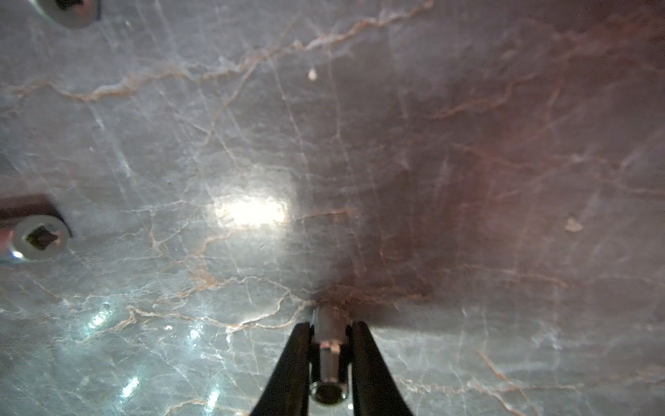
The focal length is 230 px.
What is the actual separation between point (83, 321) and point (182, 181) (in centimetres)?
10.2

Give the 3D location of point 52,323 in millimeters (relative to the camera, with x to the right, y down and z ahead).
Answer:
(-143, 58, 121)

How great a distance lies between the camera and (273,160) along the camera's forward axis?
7.8 centimetres

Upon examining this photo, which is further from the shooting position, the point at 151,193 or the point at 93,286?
the point at 93,286

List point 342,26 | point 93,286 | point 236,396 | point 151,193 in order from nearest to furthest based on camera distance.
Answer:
point 342,26
point 151,193
point 93,286
point 236,396

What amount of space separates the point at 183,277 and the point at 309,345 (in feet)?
0.200

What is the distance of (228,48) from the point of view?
67mm

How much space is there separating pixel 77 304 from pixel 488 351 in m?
0.193

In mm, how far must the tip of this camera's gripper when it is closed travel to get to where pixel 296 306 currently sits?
18

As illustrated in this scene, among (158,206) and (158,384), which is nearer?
(158,206)

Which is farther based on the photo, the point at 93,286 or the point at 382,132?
the point at 93,286

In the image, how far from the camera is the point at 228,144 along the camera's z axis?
0.077m

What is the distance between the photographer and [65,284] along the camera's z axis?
0.359ft

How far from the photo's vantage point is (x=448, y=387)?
0.367 feet

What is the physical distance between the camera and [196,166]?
8.1 centimetres

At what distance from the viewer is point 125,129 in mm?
78

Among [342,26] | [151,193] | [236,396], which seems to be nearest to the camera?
[342,26]

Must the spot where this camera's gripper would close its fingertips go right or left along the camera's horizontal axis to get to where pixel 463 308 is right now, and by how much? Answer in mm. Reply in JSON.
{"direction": "right", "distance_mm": 54}

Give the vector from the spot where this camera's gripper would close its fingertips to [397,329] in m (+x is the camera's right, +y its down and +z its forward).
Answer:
(0.029, 0.000, 0.006)

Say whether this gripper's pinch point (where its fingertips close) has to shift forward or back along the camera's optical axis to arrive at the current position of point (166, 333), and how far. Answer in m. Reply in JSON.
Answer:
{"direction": "forward", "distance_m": 0.021}

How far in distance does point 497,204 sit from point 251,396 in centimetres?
14.9

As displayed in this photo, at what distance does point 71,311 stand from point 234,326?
0.278ft

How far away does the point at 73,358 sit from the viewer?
0.131 meters

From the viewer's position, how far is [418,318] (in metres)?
0.097

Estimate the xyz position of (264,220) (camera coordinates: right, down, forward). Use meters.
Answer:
(-0.023, 0.006, 0.087)

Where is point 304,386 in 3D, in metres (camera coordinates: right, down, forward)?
(-0.007, 0.052, 0.071)

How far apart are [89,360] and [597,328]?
24.5 centimetres
